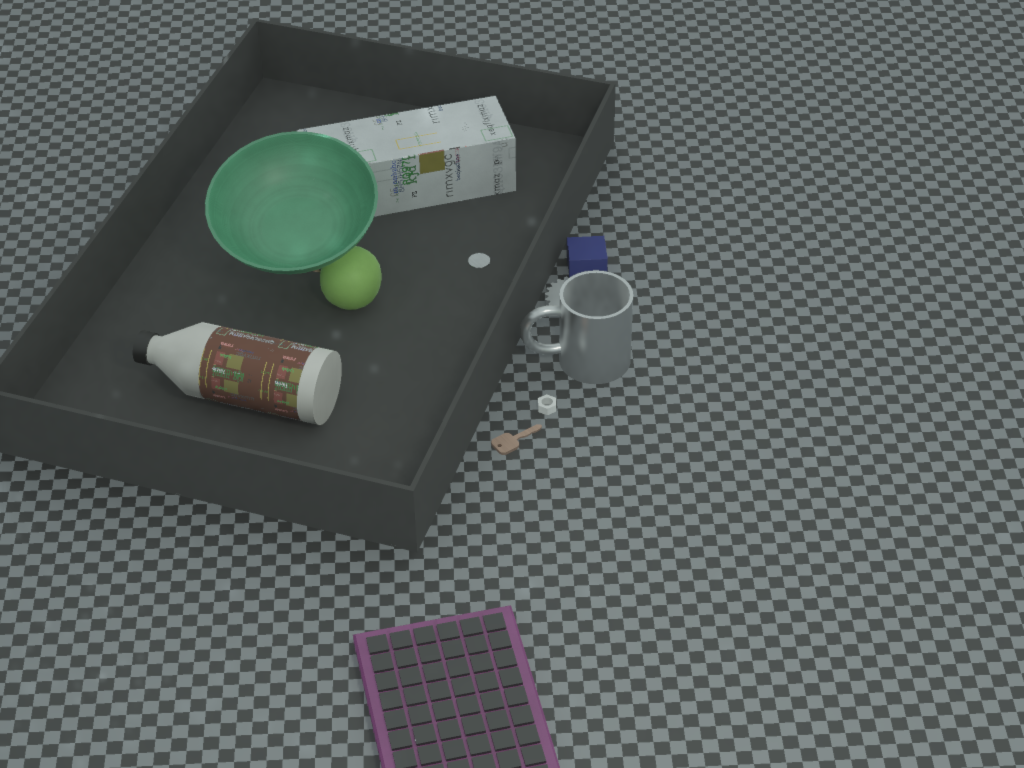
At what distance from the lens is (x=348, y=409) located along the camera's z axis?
1797mm

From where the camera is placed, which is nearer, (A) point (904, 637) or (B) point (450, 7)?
(A) point (904, 637)

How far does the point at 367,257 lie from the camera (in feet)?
6.12

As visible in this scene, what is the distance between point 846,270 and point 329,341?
19.84 inches

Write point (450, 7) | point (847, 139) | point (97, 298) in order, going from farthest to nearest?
point (450, 7), point (847, 139), point (97, 298)

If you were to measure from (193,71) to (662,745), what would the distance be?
1.02 m

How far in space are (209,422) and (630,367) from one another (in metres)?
0.39

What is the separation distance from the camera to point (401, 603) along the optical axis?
163.5cm

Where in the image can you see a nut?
[549,401]

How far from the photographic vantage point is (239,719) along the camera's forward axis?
155.2 cm

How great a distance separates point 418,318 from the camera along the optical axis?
188.5 cm

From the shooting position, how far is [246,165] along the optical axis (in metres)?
1.90

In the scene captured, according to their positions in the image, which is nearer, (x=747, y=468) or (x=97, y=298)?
(x=747, y=468)

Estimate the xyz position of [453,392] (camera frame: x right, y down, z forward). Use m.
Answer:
(-0.053, 0.008, 1.811)

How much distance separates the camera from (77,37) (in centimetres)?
224.0

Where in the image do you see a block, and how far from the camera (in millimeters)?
(586,254), 1919 millimeters

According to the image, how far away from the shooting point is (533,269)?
6.110 feet

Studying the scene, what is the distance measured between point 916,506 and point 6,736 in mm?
773

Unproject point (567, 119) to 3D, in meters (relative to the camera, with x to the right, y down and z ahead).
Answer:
(0.058, -0.276, 2.081)
